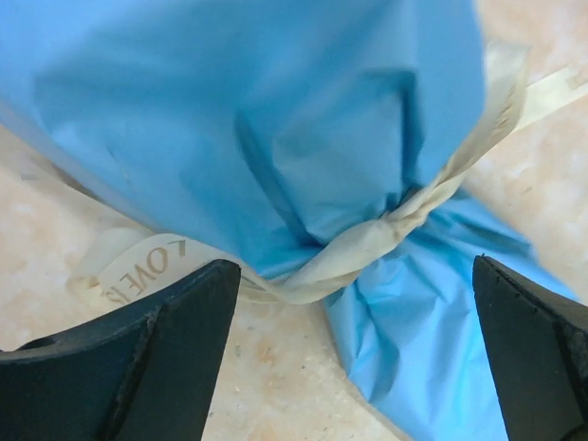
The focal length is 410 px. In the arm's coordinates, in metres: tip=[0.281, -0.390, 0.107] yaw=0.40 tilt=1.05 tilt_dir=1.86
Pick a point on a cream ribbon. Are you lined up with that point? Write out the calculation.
Cream ribbon: pixel (136, 261)
Spot straight below the gripper: (337, 270)
Gap right in the picture ~ -0.096 m
Gap up in the picture ~ 0.005 m
Picture right, in the arm's axes = (cos(yaw), sin(yaw)) = (cos(0.40), sin(0.40)) = (0.921, 0.389)
Picture up, in the arm's axes = (-sin(yaw), cos(yaw)) = (-0.389, 0.921)
Move = gap right * picture right + gap up * picture up = -0.096 * (0.921, 0.389) + 0.005 * (-0.389, 0.921) = (-0.090, -0.033) m
New position = tip + move = (0.281, -0.390) + (-0.090, -0.033) = (0.191, -0.423) m
Length of the move = sqrt((-0.090)**2 + (-0.033)**2) = 0.096 m
Lined up (within 0.02 m)? 0.096 >= 0.02, so no
